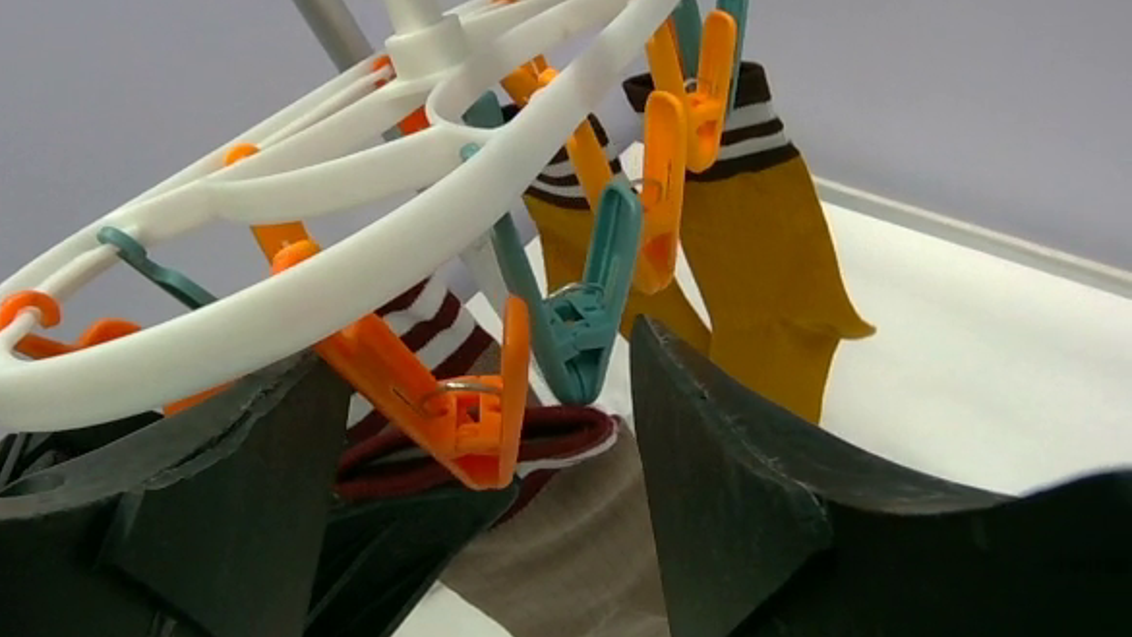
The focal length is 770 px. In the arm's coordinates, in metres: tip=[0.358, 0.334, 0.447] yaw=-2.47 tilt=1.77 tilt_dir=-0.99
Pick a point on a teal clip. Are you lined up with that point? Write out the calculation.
Teal clip: pixel (581, 304)
Going straight down, the gripper lands at: (489, 340)
Offset right in the picture ~ 0.014 m
Offset up in the picture ~ 0.022 m
Picture right, in the arm's axes = (cos(yaw), sin(yaw)) = (cos(-2.47), sin(-2.47)) = (-0.783, -0.622)
Picture up, in the arm's axes = (-sin(yaw), cos(yaw)) = (0.622, -0.783)
Move = offset right * picture right + offset up * picture up = 0.014 * (-0.783, -0.622) + 0.022 * (0.622, -0.783) = (0.003, -0.026) m
New position = tip + move = (0.358, 0.334) + (0.003, -0.026) = (0.361, 0.308) m
Distance to move = sqrt(0.003**2 + (-0.026)**2) = 0.026 m
Lined up (within 0.02 m)? 0.026 >= 0.02, so no
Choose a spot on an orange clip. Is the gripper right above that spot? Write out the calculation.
Orange clip: pixel (446, 392)
Going straight down, the gripper lands at: (489, 340)
Offset right in the picture ~ -0.012 m
Offset up in the picture ~ -0.004 m
Picture right, in the arm's axes = (cos(yaw), sin(yaw)) = (cos(-2.47), sin(-2.47)) = (-0.783, -0.622)
Picture up, in the arm's axes = (-sin(yaw), cos(yaw)) = (0.622, -0.783)
Move = offset right * picture right + offset up * picture up = -0.012 * (-0.783, -0.622) + (-0.004) * (0.622, -0.783) = (0.007, 0.011) m
New position = tip + move = (0.358, 0.334) + (0.007, 0.011) = (0.365, 0.345) m
Distance to move = sqrt(0.007**2 + 0.011**2) = 0.013 m
Lined up (within 0.02 m)? 0.013 < 0.02, so yes
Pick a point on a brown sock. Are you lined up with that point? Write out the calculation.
Brown sock: pixel (571, 585)
Going straight down, the gripper lands at: (489, 340)
Offset right in the picture ~ -0.029 m, after correcting for the viewing angle (in raw pixels, the point is right of the landing spot)
Offset up in the picture ~ 0.019 m, after correcting for the viewing angle (in raw pixels, the point is below the landing spot)
Picture right, in the arm's axes = (cos(yaw), sin(yaw)) = (cos(-2.47), sin(-2.47)) = (-0.783, -0.622)
Picture up, in the arm's axes = (-sin(yaw), cos(yaw)) = (0.622, -0.783)
Move = offset right * picture right + offset up * picture up = -0.029 * (-0.783, -0.622) + 0.019 * (0.622, -0.783) = (0.035, 0.003) m
New position = tip + move = (0.358, 0.334) + (0.035, 0.003) = (0.393, 0.337) m
Distance to move = sqrt(0.035**2 + 0.003**2) = 0.035 m
Lined up (within 0.02 m)? 0.035 >= 0.02, so no
